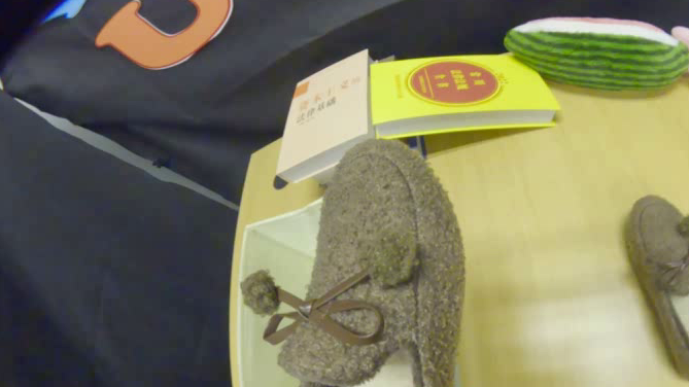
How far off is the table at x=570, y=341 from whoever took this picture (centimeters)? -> Close to 26.3 cm.
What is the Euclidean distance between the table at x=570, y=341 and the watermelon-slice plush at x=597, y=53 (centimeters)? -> About 44.0 cm.
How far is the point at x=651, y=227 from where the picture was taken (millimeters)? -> The point at x=651, y=227 sits about 225 mm away.
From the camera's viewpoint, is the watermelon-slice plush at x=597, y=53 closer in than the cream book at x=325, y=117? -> Yes.
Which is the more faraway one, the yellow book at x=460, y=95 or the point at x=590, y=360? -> The yellow book at x=460, y=95, by depth.
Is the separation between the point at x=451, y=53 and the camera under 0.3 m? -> No.
